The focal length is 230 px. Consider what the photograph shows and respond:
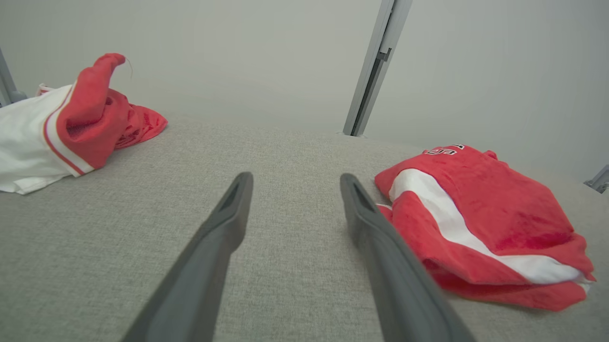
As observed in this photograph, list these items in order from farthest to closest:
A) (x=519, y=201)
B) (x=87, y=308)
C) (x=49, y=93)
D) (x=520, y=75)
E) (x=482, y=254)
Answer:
(x=520, y=75)
(x=49, y=93)
(x=519, y=201)
(x=482, y=254)
(x=87, y=308)

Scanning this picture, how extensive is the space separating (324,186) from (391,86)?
0.523 meters

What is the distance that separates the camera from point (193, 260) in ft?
0.208

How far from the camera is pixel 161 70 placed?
24.24 inches

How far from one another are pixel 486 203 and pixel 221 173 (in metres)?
0.273

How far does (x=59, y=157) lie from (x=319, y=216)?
0.812ft

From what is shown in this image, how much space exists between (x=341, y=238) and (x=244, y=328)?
10.6 cm

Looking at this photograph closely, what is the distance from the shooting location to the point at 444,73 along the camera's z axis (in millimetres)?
647

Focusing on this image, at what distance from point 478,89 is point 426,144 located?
8.54 inches

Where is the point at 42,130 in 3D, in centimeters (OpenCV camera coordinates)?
(-22.7, -3.0, 19.0)

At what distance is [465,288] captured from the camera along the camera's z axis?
0.601ft

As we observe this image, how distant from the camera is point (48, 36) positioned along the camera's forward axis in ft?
1.809

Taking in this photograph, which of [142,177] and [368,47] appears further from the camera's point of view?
[368,47]

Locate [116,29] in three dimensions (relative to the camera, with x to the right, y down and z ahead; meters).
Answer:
(-0.466, -0.340, 0.556)

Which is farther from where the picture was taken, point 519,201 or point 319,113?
point 319,113

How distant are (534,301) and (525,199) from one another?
0.090 meters

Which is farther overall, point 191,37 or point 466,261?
point 191,37

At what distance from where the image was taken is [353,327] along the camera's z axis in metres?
0.156

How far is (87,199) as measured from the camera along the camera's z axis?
0.204 meters

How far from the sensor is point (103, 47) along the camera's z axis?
0.576 m

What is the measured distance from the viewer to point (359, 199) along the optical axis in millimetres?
89

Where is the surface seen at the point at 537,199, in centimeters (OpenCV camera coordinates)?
(22.3, 3.3, 21.1)

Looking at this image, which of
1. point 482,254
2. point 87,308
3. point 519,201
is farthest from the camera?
point 519,201
